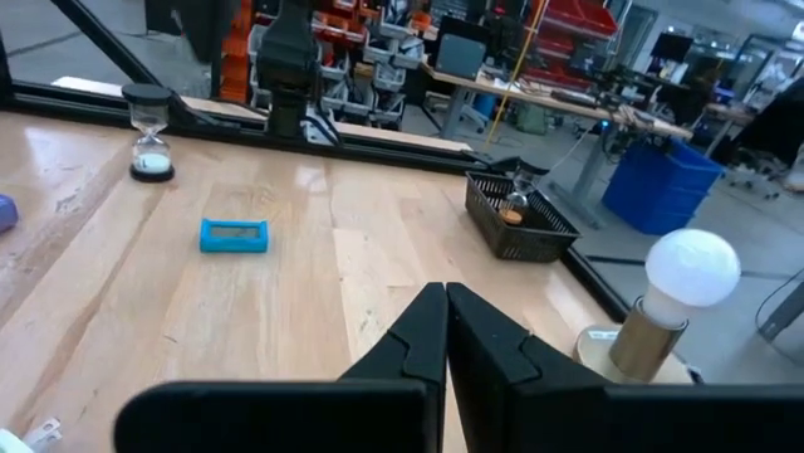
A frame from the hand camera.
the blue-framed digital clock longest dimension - 6.0 centimeters
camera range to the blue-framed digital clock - 39.3 centimeters
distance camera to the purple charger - 34.2 centimeters
